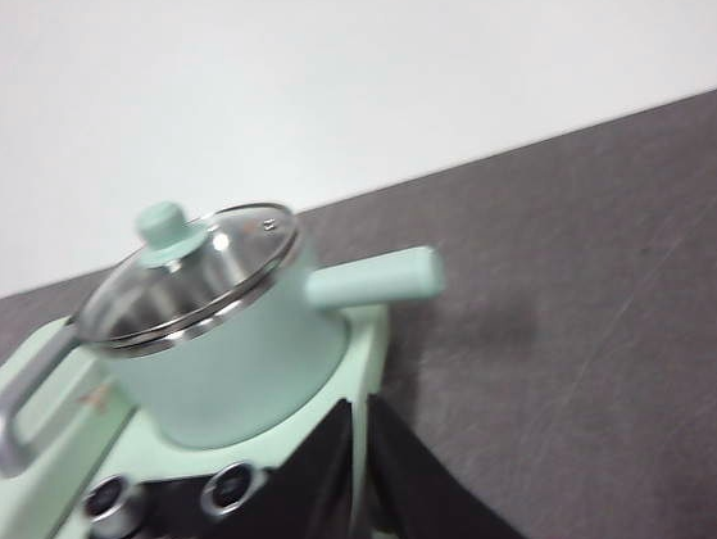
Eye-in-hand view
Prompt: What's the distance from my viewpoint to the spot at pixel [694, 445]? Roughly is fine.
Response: 12 inches

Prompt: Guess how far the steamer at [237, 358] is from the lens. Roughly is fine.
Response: 13 inches

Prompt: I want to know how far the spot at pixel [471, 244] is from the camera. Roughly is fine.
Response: 22 inches

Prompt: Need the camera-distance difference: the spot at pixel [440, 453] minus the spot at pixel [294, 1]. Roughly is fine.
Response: -12 inches

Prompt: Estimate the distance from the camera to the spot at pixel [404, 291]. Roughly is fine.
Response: 13 inches

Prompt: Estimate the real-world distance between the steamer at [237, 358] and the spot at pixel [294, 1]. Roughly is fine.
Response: 19 inches

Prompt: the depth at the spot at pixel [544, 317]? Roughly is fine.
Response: 17 inches

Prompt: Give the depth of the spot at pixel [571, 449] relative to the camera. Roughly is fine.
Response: 13 inches

